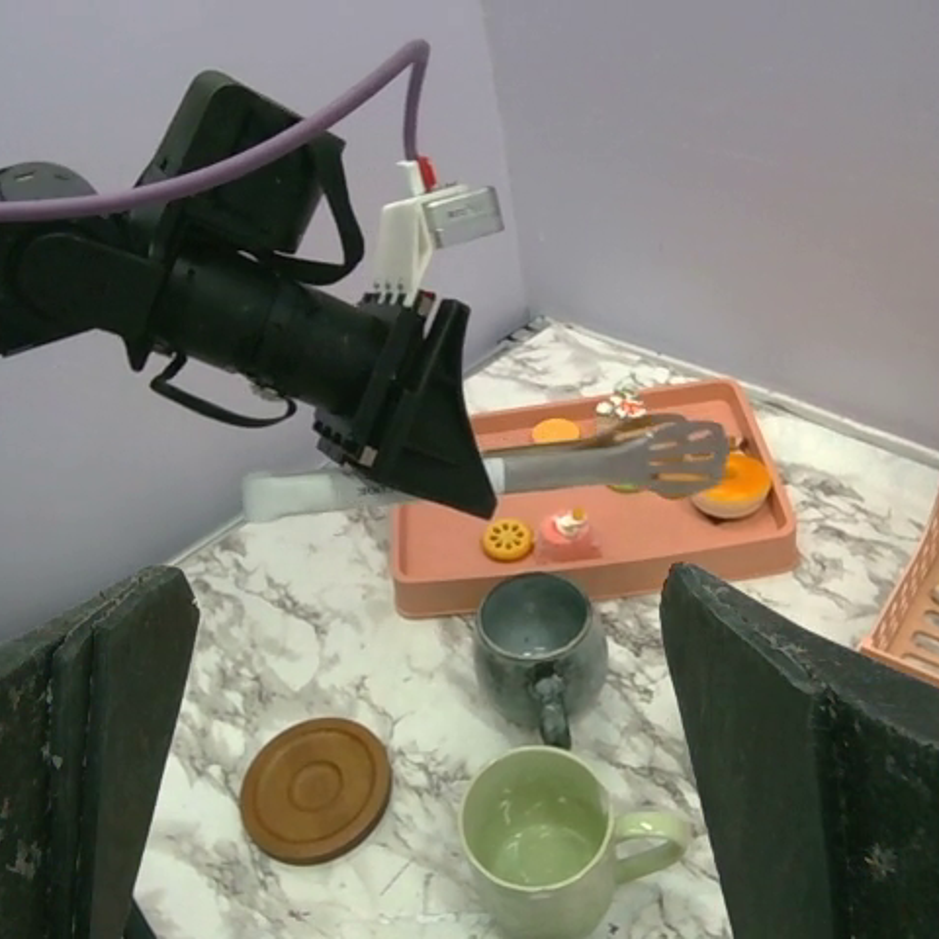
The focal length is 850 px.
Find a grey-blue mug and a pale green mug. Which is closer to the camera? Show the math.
Grey-blue mug: at (542, 646), depth ≈ 58.6 cm
Pale green mug: at (542, 830), depth ≈ 52.8 cm
Compare the depths: 52.8 < 58.6
Closer: pale green mug
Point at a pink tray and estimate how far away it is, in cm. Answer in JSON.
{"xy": [658, 533], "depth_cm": 72.0}
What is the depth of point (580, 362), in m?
0.97
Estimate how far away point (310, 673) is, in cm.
69.3
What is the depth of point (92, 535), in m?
0.81
